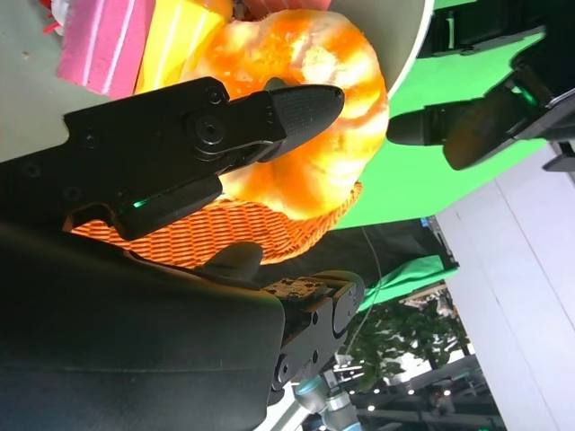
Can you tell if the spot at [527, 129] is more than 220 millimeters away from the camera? No.
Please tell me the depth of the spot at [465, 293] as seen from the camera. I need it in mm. 2336 millimeters.
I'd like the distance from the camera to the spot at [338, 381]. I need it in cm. 115.4 centimeters.
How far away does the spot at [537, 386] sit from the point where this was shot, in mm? 1965 millimeters.
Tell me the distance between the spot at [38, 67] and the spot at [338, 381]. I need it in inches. 46.8 inches.
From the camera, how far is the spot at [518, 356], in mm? 2043 millimeters.
